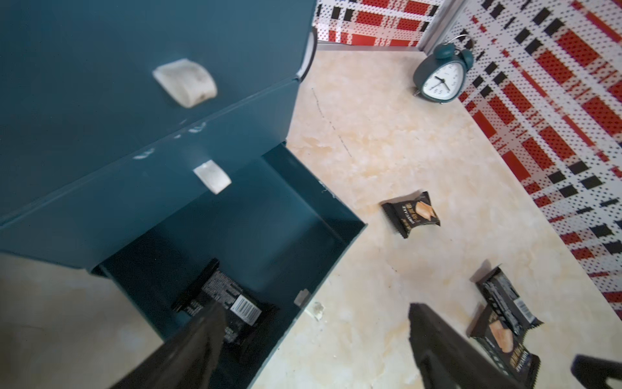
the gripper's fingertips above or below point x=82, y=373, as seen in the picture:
Above.
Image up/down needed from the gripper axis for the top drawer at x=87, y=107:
Up.
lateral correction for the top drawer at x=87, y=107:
Left.
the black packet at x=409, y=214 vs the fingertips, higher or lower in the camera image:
Higher.
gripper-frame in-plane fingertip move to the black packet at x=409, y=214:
Right by 5 inches, down by 3 inches.
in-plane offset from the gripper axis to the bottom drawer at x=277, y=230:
Left by 2 inches, down by 3 inches.
